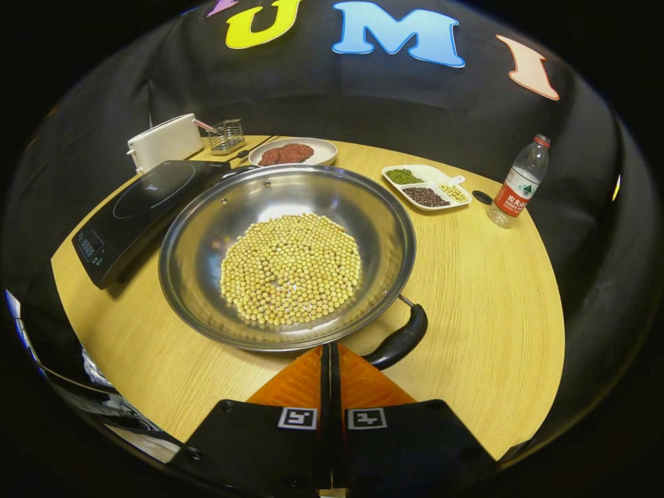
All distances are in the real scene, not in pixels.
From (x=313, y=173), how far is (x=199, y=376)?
1.063 feet

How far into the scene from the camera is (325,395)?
82 millimetres

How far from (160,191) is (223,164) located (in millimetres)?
142

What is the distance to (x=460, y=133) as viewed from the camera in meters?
0.46

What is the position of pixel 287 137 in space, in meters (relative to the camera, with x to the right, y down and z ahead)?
(-0.148, -0.422, 0.647)

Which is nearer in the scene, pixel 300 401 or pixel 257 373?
pixel 300 401

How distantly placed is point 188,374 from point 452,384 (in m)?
0.28

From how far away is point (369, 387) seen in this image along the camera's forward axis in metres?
0.09

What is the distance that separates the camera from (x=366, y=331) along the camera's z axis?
215 millimetres

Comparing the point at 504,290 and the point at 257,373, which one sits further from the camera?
the point at 504,290

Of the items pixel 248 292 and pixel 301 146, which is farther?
pixel 301 146

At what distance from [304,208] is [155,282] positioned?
0.826 feet

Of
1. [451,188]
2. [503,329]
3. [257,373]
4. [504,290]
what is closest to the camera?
[257,373]

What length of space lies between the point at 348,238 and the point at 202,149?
2.220 ft

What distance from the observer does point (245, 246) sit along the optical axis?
10.80 inches

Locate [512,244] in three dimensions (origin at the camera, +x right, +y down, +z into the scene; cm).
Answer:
(33.5, -1.2, 31.1)

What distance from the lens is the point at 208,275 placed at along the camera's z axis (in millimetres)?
231

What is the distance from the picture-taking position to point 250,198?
0.30 m

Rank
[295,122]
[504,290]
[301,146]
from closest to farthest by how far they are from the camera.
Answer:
[504,290] → [301,146] → [295,122]

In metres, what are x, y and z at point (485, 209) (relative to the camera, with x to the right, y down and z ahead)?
(0.325, -0.098, 0.384)

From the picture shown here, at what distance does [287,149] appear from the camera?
1.559 ft

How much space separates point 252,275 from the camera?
0.24 metres

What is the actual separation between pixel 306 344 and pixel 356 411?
82mm
